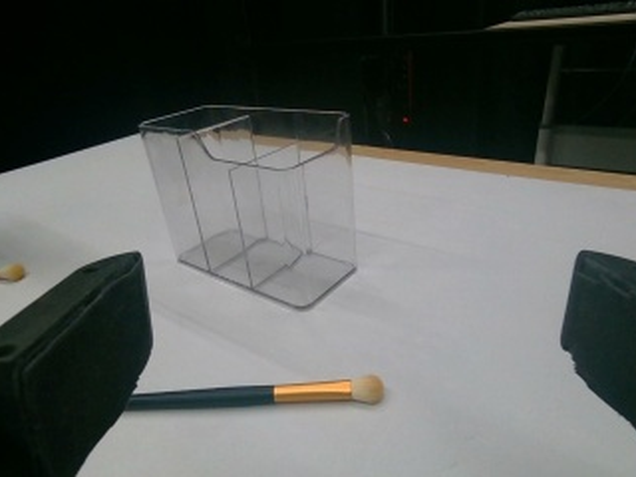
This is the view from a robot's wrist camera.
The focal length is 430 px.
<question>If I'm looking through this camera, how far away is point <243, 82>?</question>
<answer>around 149.7 cm</answer>
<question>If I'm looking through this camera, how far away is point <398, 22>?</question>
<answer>around 195.6 cm</answer>
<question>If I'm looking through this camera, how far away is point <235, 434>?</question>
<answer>around 18.0 cm</answer>
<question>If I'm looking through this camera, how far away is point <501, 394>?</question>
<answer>around 18.7 cm</answer>
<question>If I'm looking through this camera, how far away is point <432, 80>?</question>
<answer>around 194.3 cm</answer>
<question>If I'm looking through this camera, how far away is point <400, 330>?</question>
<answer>around 22.9 cm</answer>
